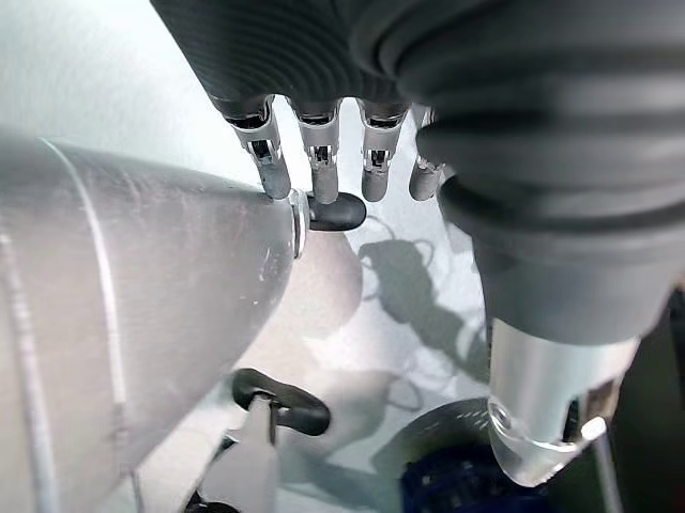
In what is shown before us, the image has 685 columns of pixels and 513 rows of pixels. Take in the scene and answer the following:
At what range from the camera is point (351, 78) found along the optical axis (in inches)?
3.03

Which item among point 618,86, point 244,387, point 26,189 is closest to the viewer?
point 618,86

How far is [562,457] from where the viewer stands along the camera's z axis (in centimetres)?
7.8

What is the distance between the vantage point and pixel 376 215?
24.03 inches

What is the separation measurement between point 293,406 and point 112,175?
0.56m

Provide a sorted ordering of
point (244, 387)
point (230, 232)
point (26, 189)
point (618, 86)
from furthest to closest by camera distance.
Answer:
1. point (244, 387)
2. point (230, 232)
3. point (26, 189)
4. point (618, 86)

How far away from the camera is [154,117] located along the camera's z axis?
583 mm

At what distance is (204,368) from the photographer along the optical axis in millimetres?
108

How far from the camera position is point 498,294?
6.7 centimetres

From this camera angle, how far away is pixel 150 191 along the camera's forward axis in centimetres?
8.6

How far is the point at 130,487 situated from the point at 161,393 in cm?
82.3

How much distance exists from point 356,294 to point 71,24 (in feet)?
2.21

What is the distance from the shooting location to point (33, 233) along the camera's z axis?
6.2cm

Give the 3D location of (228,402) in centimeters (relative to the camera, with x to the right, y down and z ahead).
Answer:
(-23.3, 24.5, 66.2)

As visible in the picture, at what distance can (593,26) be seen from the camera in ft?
0.12

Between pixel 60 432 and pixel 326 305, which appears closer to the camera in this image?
pixel 60 432

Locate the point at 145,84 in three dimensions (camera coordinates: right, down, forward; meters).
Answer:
(-0.345, -0.329, 0.576)

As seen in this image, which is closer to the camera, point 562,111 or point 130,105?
point 562,111

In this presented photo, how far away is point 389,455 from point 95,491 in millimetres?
688

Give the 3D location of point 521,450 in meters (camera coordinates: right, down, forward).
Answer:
(0.043, 0.043, 0.084)

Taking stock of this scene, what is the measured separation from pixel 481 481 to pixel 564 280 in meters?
0.58

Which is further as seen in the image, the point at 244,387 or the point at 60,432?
the point at 244,387
